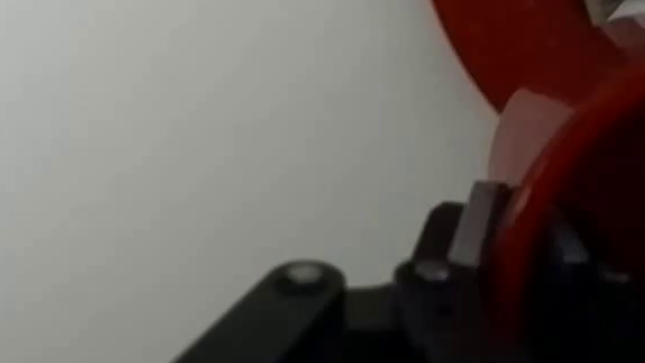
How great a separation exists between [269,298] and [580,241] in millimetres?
57

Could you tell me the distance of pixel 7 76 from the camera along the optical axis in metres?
0.32

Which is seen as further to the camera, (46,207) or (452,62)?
(46,207)

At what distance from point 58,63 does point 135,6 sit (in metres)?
0.04

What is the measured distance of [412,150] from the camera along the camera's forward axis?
0.31 metres

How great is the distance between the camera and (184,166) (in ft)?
1.07

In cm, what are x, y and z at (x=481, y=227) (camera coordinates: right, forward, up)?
(2.8, 14.7, -0.8)

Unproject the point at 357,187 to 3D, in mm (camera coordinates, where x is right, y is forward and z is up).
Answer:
(14, 323, -2)

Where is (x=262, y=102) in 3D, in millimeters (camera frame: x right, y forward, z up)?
(-22, 311, 29)

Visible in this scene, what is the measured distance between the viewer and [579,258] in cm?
13.4

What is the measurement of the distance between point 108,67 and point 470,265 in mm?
214

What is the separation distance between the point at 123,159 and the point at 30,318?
0.09m

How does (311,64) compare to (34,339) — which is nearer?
(311,64)

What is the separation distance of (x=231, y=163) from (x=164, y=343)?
94 mm

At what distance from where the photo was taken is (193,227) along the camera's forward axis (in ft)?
1.11

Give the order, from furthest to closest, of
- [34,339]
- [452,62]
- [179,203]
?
1. [34,339]
2. [179,203]
3. [452,62]

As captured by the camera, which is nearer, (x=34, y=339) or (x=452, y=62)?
(x=452, y=62)

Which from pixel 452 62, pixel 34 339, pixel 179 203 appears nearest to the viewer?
pixel 452 62

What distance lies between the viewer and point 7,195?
341 mm

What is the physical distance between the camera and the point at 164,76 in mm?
310

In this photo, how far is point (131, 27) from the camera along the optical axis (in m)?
0.30

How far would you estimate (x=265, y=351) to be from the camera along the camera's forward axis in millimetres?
110

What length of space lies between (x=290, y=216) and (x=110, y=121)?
7.8 cm
